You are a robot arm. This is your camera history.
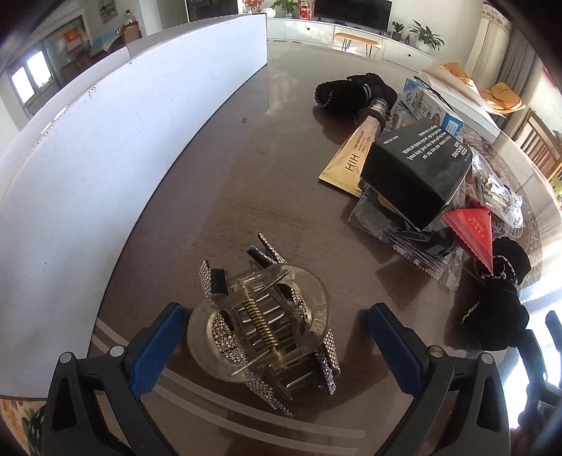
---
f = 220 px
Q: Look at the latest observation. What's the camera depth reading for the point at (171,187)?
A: approximately 152 millimeters
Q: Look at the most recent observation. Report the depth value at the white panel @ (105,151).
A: approximately 89 millimeters
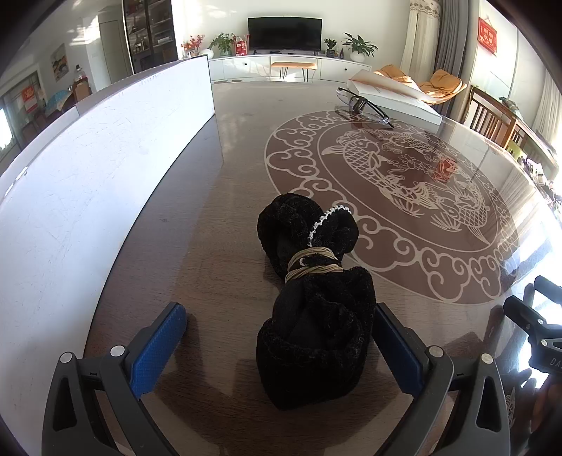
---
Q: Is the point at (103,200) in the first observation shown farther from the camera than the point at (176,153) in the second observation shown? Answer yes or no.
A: no
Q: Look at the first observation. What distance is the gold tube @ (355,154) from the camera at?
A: approximately 151 millimeters
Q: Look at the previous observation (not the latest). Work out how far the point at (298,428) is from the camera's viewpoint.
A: approximately 84 millimeters
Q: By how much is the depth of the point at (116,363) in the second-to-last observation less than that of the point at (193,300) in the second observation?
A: 63 millimeters
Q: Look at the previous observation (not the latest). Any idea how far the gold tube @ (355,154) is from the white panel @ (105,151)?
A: approximately 173 millimeters
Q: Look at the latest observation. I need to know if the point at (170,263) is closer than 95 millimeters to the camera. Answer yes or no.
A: no
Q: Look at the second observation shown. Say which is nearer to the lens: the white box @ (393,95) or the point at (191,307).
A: the point at (191,307)
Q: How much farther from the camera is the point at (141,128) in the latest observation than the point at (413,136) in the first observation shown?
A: 26 millimeters
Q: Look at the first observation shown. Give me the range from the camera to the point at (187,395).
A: approximately 92 millimeters
